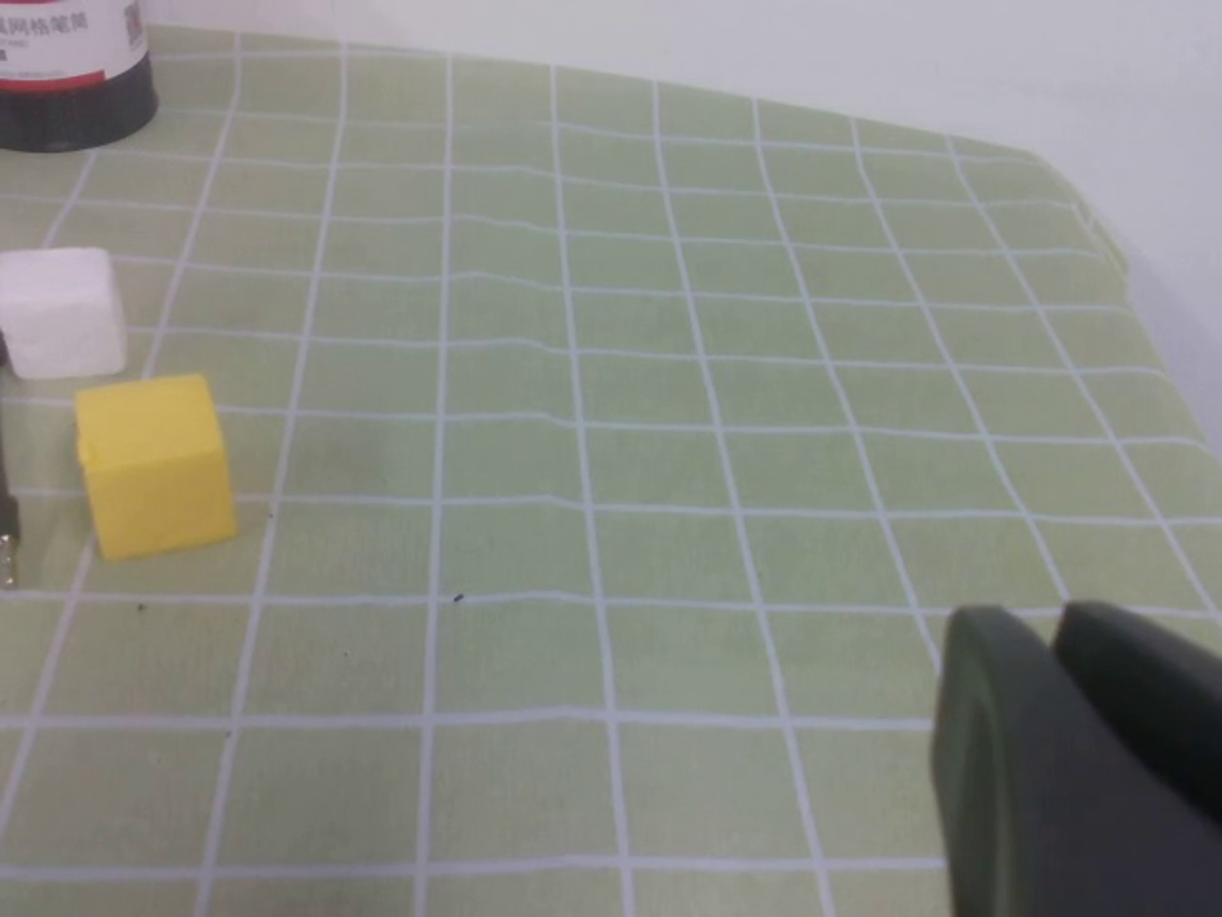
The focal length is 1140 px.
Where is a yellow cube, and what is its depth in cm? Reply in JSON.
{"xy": [149, 447], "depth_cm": 31.3}
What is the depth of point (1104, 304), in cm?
50.6
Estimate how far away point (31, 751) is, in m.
0.280
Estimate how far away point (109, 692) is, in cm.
29.5
